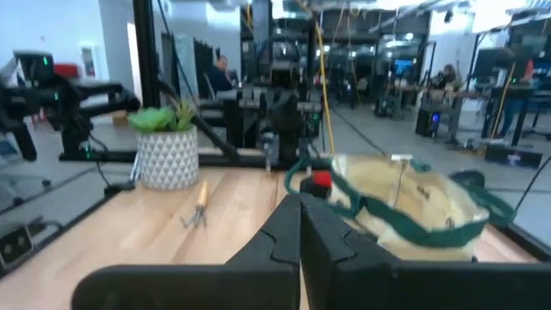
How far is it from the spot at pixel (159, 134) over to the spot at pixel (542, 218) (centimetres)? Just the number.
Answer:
311.0
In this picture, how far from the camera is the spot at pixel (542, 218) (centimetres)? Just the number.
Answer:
237.6
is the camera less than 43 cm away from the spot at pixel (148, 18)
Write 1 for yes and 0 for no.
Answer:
0
